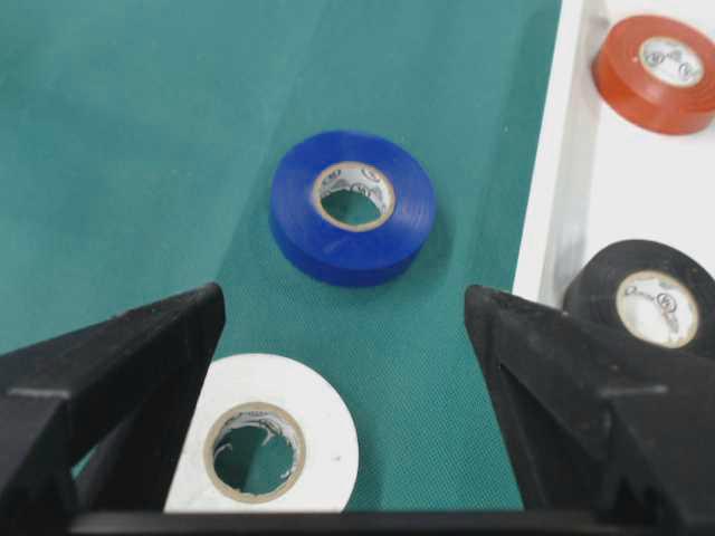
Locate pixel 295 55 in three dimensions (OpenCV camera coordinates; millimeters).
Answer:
(-30, -117, 380)

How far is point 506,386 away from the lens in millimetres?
133

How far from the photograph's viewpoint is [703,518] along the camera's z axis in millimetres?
77

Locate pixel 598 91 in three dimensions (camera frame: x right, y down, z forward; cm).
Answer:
(13.4, -10.3, 39.7)

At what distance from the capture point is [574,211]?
1.166 feet

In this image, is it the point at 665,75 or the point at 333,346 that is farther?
the point at 665,75

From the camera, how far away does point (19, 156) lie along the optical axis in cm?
32.5

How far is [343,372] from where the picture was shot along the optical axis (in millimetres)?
299

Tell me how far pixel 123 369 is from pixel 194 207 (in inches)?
9.10

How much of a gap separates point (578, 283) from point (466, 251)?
0.171ft

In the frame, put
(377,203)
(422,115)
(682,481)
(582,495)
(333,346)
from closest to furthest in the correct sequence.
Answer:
(682,481)
(582,495)
(333,346)
(377,203)
(422,115)

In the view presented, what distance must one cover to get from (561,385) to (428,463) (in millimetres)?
192

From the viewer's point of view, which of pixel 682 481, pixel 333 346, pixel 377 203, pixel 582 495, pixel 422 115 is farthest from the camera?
pixel 422 115

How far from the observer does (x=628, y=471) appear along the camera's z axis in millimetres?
83

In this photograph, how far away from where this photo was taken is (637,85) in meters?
0.378

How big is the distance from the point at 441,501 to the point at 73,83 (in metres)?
0.257

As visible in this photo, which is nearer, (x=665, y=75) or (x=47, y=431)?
(x=47, y=431)

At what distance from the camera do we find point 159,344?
0.381 feet

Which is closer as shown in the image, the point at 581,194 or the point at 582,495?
the point at 582,495

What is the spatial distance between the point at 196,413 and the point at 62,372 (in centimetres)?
17.5

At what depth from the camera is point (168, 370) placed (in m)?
0.121

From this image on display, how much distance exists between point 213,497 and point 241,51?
22.9cm

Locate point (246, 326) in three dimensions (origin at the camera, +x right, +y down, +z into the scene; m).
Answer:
(-0.045, 0.020, 0.302)
